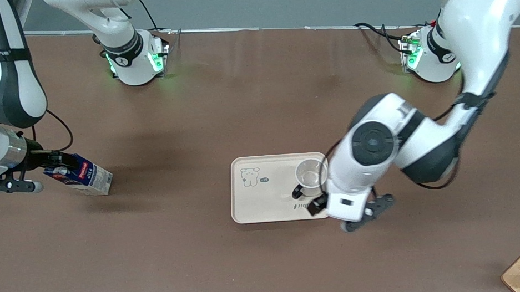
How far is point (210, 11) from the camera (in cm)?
245.5
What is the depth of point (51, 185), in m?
1.156
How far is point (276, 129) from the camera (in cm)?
121.2
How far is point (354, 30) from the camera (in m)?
1.351
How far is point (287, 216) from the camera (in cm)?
110.1
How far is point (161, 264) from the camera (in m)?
1.060
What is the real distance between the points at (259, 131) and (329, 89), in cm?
29.1
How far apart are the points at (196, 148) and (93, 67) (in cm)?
52.0
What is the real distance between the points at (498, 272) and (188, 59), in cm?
121.8
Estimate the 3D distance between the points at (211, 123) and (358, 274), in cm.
68.0
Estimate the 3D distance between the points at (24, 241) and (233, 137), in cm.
70.6
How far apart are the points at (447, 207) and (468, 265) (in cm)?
17.9
